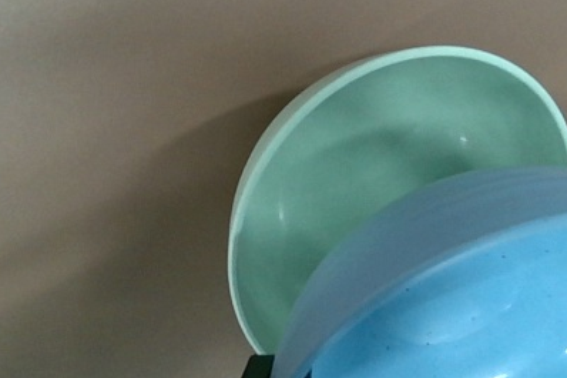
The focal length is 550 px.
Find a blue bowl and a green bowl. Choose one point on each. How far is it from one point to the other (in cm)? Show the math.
Blue bowl: pixel (534, 345), depth ≈ 17.5 cm
Green bowl: pixel (376, 153), depth ≈ 23.3 cm
Gap in the image plane ≈ 7.7 cm
Depth gap = 23.3 - 17.5 = 5.8 cm
Distance = √(gap in the image plane² + depth gap²) = √(7.7² + 5.8²) = 9.6 cm
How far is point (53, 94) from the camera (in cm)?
19.2
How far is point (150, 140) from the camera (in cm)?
20.8
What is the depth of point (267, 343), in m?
0.208
